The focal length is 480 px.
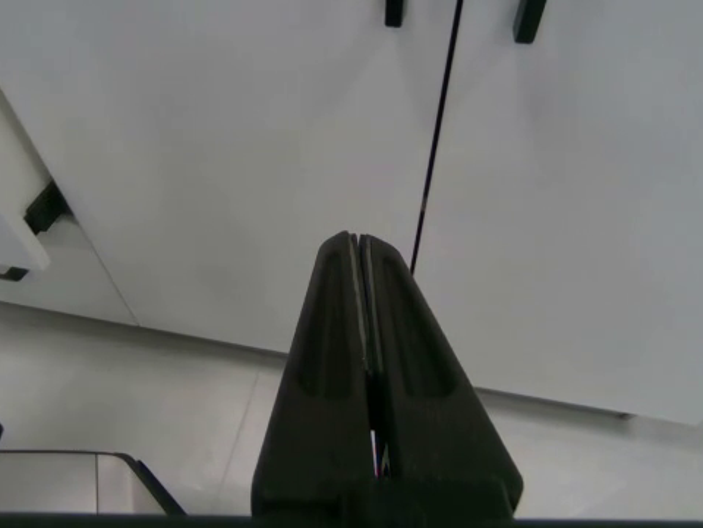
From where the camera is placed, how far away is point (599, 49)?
309mm

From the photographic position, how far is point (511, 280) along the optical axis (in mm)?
496

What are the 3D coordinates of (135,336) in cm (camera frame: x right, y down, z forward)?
(-37.7, 12.6, 81.7)

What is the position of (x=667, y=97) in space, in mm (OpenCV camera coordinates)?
(207, -110, 328)

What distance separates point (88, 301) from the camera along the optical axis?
0.683 m

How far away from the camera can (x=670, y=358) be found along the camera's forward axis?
56.0cm

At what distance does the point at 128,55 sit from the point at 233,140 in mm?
101

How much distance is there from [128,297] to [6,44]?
0.370 m

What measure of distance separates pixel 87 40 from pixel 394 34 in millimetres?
232

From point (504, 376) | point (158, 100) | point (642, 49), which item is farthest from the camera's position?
point (504, 376)

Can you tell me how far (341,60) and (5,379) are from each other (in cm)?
78.4

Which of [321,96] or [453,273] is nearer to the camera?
[321,96]

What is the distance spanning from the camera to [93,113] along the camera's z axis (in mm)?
405

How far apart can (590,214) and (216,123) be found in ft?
1.060

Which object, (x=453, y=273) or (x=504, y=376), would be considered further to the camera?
(x=504, y=376)

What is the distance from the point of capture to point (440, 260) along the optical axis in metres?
0.488

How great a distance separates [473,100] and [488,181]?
0.077 meters

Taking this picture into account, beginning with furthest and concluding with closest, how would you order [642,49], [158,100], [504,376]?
[504,376] > [158,100] > [642,49]

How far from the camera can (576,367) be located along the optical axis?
1.974 feet

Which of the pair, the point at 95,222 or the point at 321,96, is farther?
the point at 95,222

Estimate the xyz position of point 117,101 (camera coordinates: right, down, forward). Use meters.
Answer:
(-0.197, -0.137, 0.393)

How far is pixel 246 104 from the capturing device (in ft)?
1.237

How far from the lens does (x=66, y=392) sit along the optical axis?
753 millimetres
